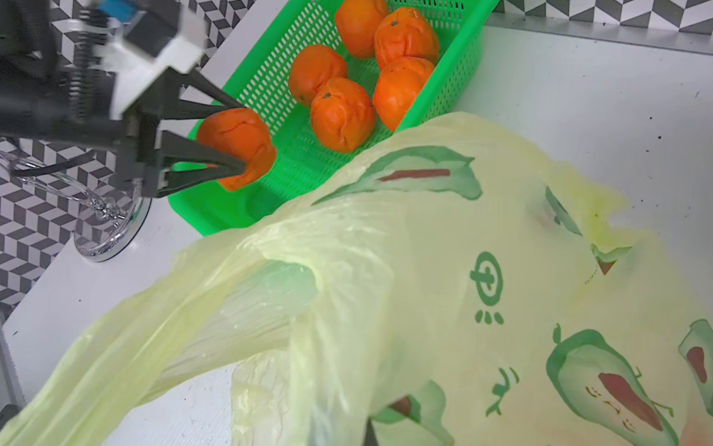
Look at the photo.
From the camera's viewpoint, the closer of point (124, 232) and point (258, 24) is point (124, 232).
Between point (338, 13) and point (52, 112), the lens is nearest to point (52, 112).
Point (52, 112) lies at a distance from point (258, 24) of about 528 mm.
As for point (431, 91) and point (415, 3), the farther away is point (415, 3).
The z-distance from the camera to point (660, 216) is 346 mm.
As the crow flies, point (431, 91) to point (124, 232) is 467 mm.
